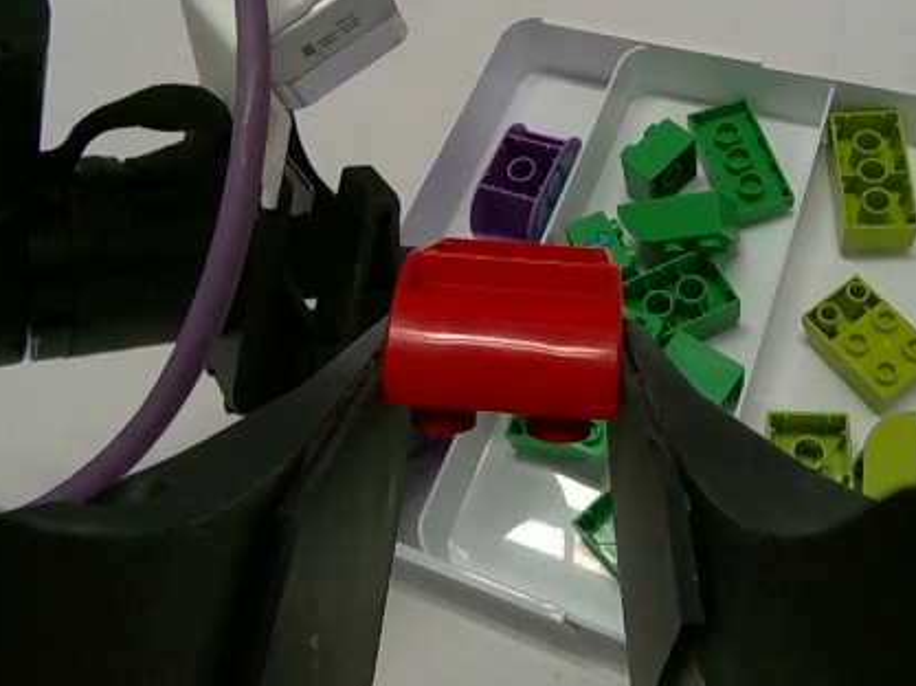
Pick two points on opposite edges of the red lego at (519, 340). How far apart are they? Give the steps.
Real size ≈ 3.1 cm
Opposite edges: (389, 331), (619, 347)
Size in the image = √((619 - 389)² + (347 - 331)²) = 231 px
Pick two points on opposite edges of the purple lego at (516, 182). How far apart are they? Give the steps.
Real size ≈ 3.8 cm
Opposite edges: (486, 170), (557, 200)
Size in the image = √((557 - 486)² + (200 - 170)²) = 77 px
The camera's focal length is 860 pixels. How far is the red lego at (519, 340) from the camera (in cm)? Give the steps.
Distance = focal length · real size / size in the image = 860 · 3.1 / 231 = 11.5 cm
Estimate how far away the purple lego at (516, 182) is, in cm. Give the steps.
Distance = focal length · real size / size in the image = 860 · 3.8 / 77 = 42.4 cm
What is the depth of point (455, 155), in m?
0.43
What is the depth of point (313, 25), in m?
0.23
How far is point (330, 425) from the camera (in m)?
0.10
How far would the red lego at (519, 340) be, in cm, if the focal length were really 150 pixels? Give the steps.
Distance = focal length · real size / size in the image = 150 · 3.1 / 231 = 2.0 cm
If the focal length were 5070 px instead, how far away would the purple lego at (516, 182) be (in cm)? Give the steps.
Distance = focal length · real size / size in the image = 5070 · 3.8 / 77 = 250.2 cm
